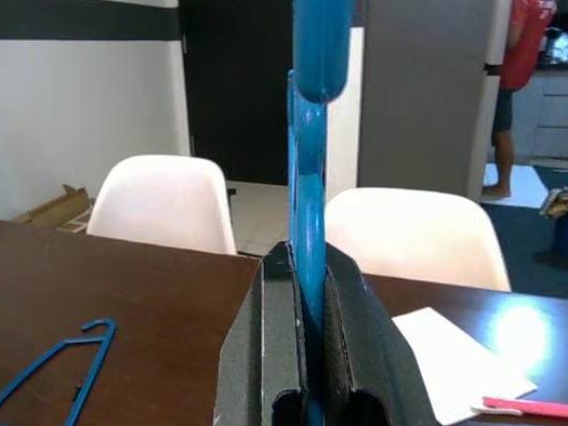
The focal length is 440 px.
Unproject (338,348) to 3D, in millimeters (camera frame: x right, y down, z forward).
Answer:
(9, 22, 73)

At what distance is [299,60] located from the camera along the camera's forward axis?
0.076 metres

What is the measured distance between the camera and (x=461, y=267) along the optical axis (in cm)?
63.5

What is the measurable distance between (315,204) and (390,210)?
2.104ft

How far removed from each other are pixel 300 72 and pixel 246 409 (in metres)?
0.055

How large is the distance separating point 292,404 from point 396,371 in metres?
0.017

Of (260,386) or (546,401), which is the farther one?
(546,401)

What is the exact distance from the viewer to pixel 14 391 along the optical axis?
378mm

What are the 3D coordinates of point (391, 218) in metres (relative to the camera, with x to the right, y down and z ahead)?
(0.166, 0.008, 0.694)

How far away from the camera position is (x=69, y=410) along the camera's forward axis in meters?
0.361

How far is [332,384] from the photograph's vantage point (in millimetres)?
73

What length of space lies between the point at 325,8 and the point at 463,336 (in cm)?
45.4

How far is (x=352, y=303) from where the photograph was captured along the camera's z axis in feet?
0.261

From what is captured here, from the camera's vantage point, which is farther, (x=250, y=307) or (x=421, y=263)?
(x=421, y=263)

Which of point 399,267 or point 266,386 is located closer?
point 266,386

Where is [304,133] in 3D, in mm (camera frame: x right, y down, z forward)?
(4, -15, 81)

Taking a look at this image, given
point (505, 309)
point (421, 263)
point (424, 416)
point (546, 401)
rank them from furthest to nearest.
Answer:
point (421, 263) → point (505, 309) → point (546, 401) → point (424, 416)

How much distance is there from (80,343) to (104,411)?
10.7cm

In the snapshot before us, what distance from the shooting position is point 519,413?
14.24 inches

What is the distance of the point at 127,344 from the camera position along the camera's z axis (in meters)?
0.438

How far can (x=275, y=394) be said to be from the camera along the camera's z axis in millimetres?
64

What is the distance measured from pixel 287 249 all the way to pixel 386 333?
28mm

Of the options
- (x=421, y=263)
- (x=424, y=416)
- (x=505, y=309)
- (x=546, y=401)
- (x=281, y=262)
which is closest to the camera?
(x=424, y=416)
